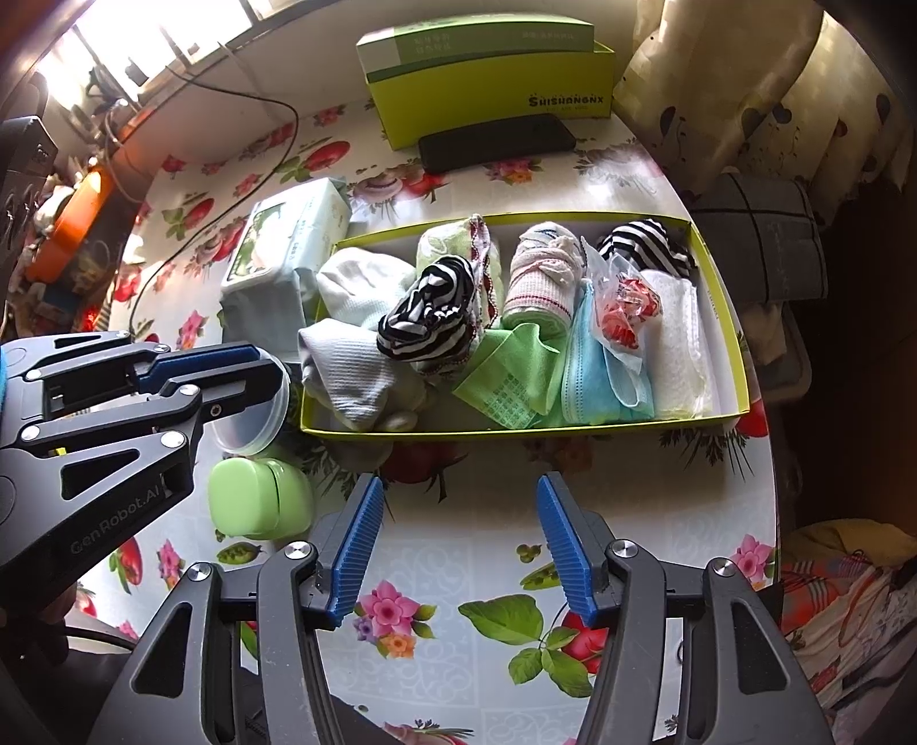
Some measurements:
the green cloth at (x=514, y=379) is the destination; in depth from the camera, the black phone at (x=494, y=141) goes closer
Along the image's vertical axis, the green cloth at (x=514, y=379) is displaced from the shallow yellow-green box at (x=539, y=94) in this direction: down.
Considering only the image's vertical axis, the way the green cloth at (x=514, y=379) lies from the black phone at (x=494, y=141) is down.
